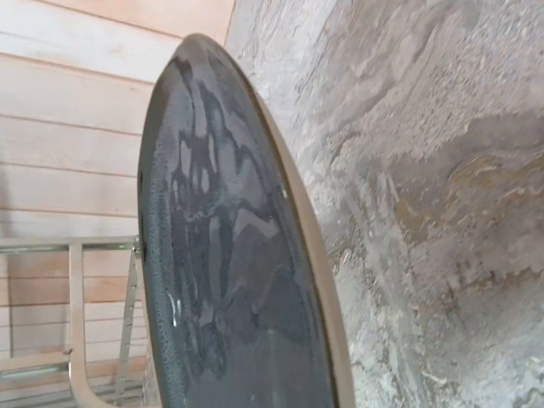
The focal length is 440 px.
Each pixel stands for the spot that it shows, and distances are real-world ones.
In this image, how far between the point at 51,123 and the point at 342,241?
45.8 centimetres

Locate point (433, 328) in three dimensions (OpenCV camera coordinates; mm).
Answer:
(86, 62, 219)

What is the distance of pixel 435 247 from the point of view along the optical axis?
22.0cm

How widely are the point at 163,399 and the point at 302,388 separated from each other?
114mm

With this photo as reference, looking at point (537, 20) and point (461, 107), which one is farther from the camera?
point (461, 107)

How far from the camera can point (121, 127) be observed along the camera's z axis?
24.90 inches

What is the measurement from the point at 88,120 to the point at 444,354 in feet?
1.778

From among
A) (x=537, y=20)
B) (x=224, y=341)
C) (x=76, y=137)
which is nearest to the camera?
(x=224, y=341)

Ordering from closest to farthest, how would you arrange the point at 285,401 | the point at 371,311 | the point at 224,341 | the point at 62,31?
the point at 285,401
the point at 224,341
the point at 371,311
the point at 62,31

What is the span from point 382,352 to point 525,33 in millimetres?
180

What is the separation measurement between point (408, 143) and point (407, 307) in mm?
88

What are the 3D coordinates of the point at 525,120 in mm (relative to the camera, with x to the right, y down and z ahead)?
(110, -33, 173)

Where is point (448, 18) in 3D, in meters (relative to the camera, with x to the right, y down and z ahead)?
(0.093, -0.090, 0.219)

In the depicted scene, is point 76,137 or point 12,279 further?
point 12,279

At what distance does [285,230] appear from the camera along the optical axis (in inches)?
4.23

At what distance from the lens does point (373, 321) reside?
0.880ft

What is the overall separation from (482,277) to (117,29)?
496mm

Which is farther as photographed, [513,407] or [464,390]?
[464,390]

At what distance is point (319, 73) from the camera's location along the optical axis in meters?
0.346

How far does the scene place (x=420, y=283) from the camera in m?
0.230

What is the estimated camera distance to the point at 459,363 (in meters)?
0.202

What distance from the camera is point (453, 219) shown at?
209mm

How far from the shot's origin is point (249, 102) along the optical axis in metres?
0.116
